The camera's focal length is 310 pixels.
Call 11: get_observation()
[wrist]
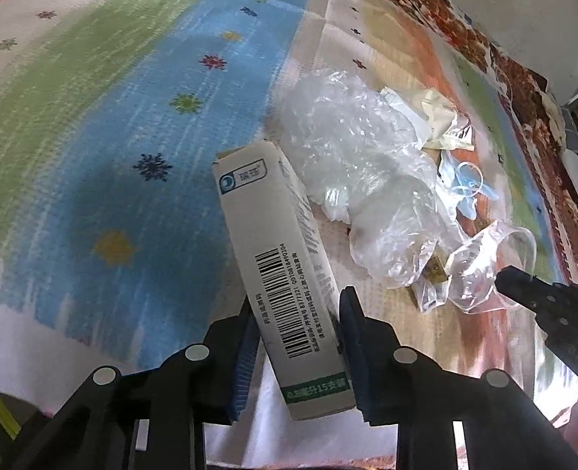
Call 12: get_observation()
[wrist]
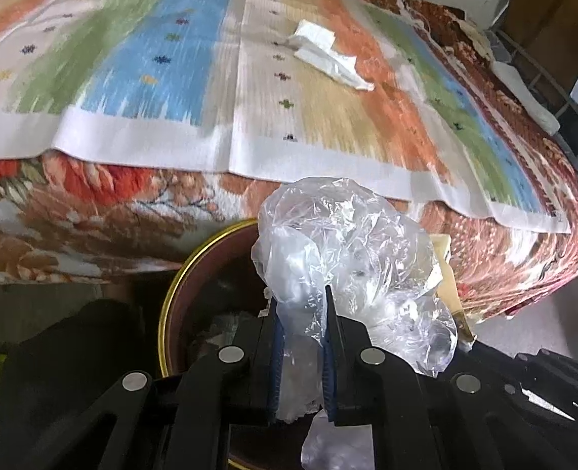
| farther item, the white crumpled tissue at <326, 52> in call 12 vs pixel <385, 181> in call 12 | white crumpled tissue at <326, 52> in call 12 |
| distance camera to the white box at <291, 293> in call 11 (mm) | 102 |
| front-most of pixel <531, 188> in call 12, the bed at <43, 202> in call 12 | bed at <43, 202> in call 12 |
